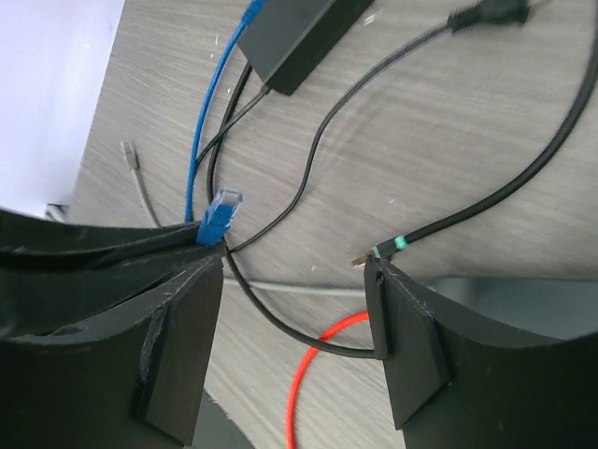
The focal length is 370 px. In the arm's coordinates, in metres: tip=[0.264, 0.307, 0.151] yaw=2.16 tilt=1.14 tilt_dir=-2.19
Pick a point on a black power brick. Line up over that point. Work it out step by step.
Black power brick: at (291, 35)
Going straight down, the gripper lands at: (411, 272)
Offset right in the image ≈ -0.069 m
Offset up in the image ≈ 0.182 m
Image right, in the arm's axes = (cos(yaw), sin(yaw)) = (cos(2.16), sin(2.16)) = (-0.556, 0.831)
Image up, in the arm's axes = (-sin(yaw), cos(yaw)) = (-0.831, -0.556)
Move = offset right × image right + offset up × image up = -0.069 × (-0.556, 0.831) + 0.182 × (-0.831, -0.556) = (-0.113, -0.159) m
Goal = tip + move = (0.264, 0.307) + (-0.113, -0.159) = (0.151, 0.148) m
Length of the move = √((-0.113)² + (-0.159)²) = 0.195 m
Already lined up (within 0.02 m)? 0.195 ≥ 0.02, so no
